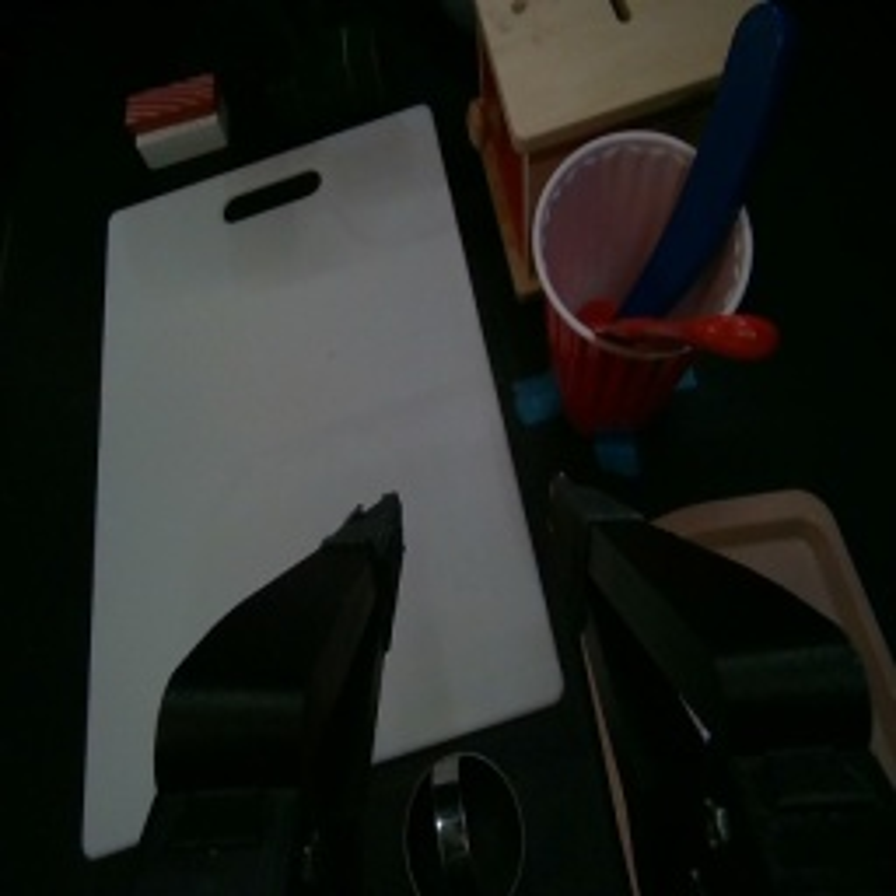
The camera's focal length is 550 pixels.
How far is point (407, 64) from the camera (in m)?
0.470
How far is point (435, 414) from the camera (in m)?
0.352
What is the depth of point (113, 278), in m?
0.424
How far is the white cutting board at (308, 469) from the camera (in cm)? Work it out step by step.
Physical size ≈ 26.4 cm
Opposite edges: (101, 518), (503, 424)
Apparent size = sqrt((503 - 101)^2 + (518 - 424)^2) = 413 px
Depth = focal length * physical size / apparent size = 550 * 26.4 / 413 = 35.2 cm
